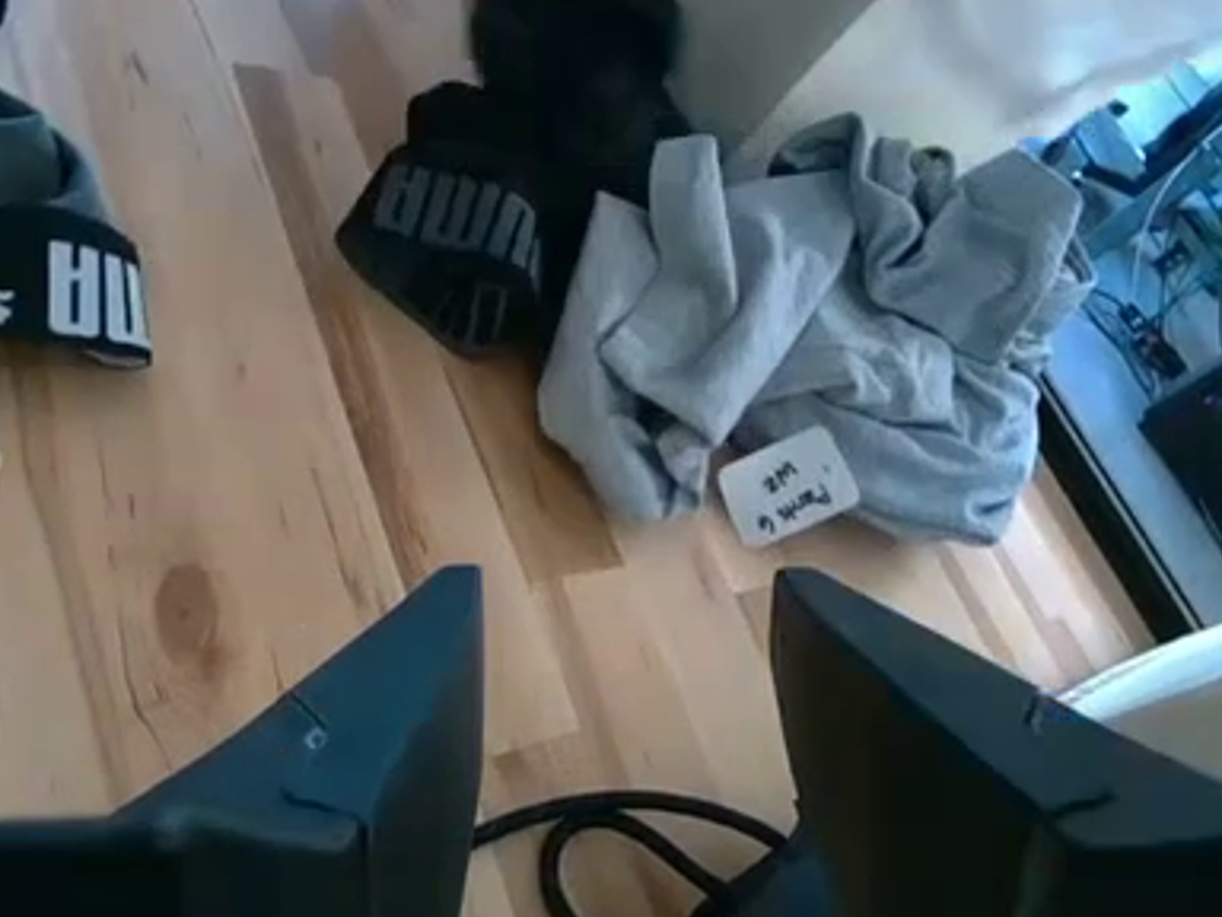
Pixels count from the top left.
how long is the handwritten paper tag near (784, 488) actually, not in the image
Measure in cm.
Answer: roughly 5.1 centimetres
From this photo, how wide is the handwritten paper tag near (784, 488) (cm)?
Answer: roughly 3.5 centimetres
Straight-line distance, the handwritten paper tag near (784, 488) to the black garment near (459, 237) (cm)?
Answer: roughly 16.0 centimetres
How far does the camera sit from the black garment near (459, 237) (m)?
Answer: roughly 0.366 metres
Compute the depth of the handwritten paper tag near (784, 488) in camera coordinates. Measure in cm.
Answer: roughly 40.8 centimetres
